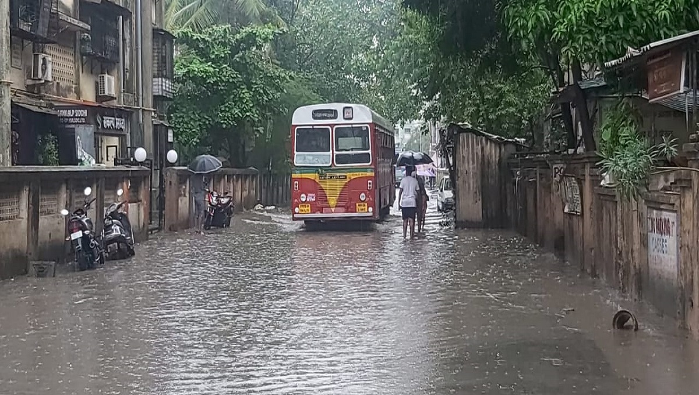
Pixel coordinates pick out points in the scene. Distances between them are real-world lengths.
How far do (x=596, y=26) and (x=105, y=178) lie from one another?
34.6 ft

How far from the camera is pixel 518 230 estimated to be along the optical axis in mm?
21359

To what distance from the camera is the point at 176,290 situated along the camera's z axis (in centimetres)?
1270

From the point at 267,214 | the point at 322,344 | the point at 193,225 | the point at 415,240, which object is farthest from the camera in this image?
the point at 267,214

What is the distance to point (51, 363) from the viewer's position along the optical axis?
7875 millimetres

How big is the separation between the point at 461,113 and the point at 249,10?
15.5 metres

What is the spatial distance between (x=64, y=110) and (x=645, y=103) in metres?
13.8

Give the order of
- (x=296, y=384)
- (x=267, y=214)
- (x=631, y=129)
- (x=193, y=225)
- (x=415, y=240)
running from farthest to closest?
1. (x=267, y=214)
2. (x=193, y=225)
3. (x=415, y=240)
4. (x=631, y=129)
5. (x=296, y=384)

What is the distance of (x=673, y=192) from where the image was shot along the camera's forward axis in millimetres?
8789

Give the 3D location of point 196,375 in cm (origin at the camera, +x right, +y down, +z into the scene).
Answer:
(-128, 149, 743)

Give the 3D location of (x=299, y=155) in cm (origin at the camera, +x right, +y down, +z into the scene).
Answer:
(-133, -111, 2336)

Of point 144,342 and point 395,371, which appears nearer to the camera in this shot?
point 395,371

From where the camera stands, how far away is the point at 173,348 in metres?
8.53

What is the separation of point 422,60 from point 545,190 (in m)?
8.64

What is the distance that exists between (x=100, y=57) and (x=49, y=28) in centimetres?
385

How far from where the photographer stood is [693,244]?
8.12 meters

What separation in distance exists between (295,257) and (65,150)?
8240mm

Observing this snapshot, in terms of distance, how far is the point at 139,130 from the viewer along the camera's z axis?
28.1 meters

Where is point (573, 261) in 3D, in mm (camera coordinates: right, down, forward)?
(3640, 1037, 14422)

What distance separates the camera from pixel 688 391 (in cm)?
654

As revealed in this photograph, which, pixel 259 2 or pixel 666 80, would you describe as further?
pixel 259 2

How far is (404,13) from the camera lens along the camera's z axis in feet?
76.6
